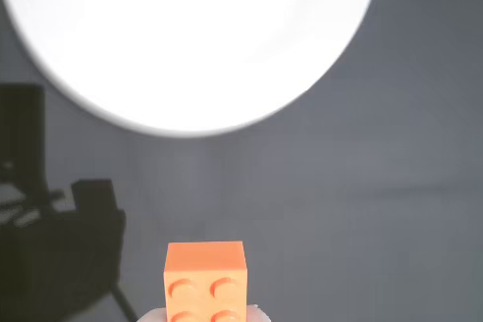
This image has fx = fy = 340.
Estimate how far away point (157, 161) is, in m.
0.196
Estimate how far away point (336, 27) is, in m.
0.175
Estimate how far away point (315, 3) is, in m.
0.181
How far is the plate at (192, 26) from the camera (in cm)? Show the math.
Physical span ≈ 17.0 cm
Edges: (21, 37), (351, 37)
Span in the image = 351 - 21 = 330 px
Depth = focal length * physical span / span in the image = 340 * 17.0 / 330 = 17.5 cm
